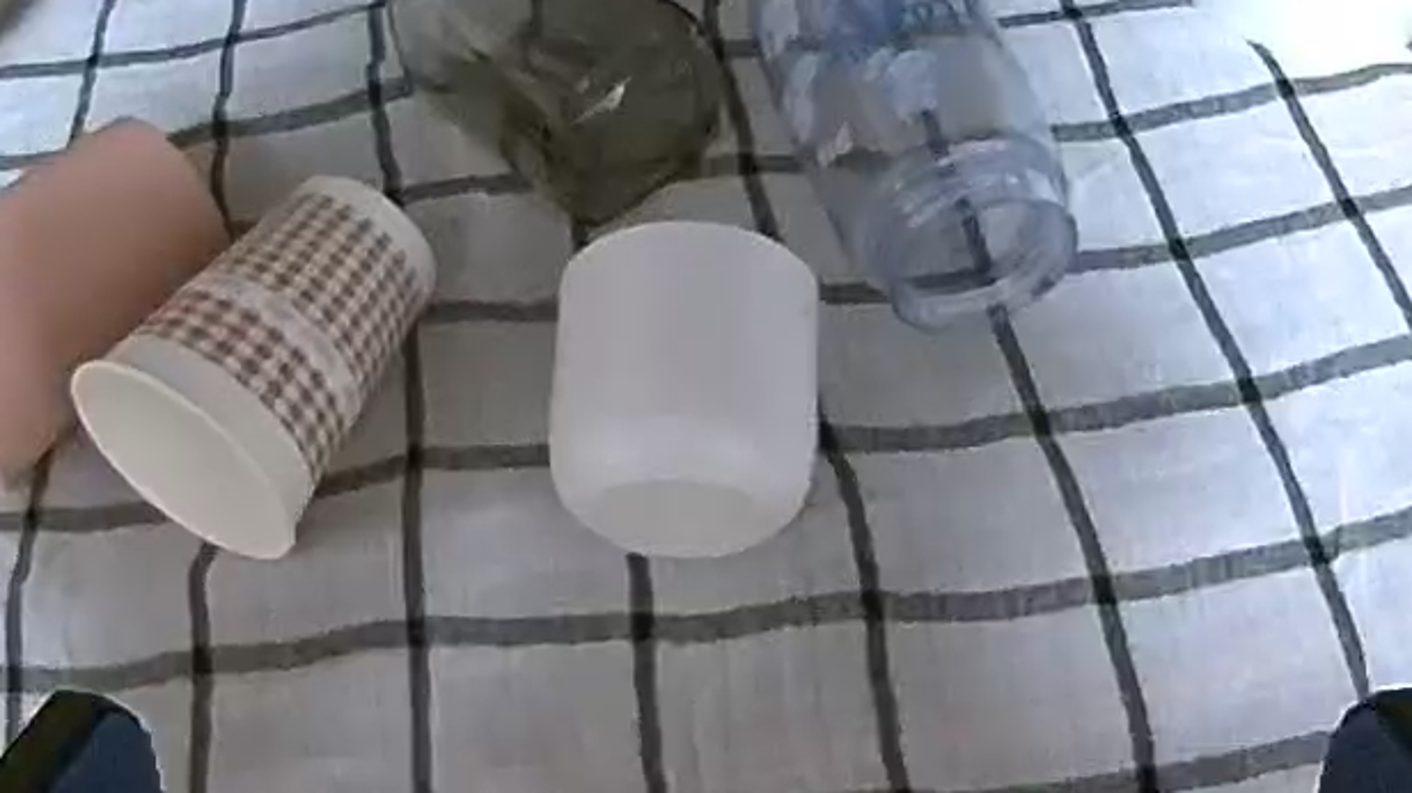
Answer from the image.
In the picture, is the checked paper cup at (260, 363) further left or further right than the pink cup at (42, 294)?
right
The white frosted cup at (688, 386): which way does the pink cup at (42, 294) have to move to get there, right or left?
right
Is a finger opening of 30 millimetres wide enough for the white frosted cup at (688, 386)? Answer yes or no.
no
